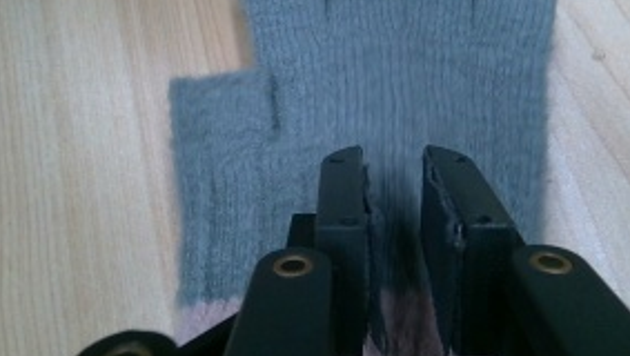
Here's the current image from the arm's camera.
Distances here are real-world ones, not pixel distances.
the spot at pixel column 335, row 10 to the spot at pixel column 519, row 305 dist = 10.9 cm.
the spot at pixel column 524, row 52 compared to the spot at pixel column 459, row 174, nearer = The spot at pixel column 459, row 174.
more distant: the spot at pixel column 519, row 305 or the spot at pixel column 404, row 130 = The spot at pixel column 404, row 130.
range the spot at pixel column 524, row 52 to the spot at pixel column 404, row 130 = 5.0 cm.
